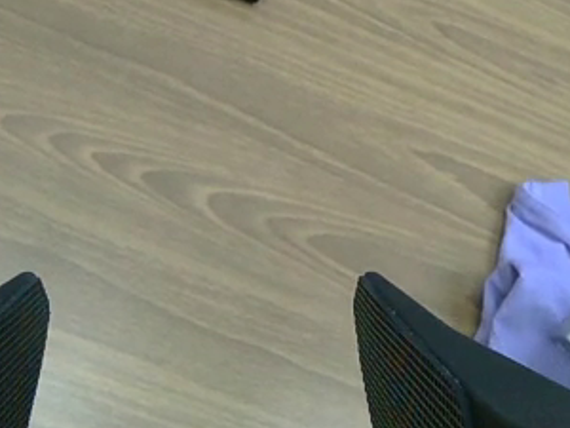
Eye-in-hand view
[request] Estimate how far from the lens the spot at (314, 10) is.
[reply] 449 millimetres.
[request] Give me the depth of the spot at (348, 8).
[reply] 457 millimetres.
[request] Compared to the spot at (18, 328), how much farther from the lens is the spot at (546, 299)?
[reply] 282 millimetres.
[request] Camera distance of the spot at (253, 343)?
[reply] 369 millimetres.
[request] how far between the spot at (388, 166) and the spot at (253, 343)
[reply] 131 millimetres.
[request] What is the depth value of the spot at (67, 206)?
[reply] 362 millimetres.
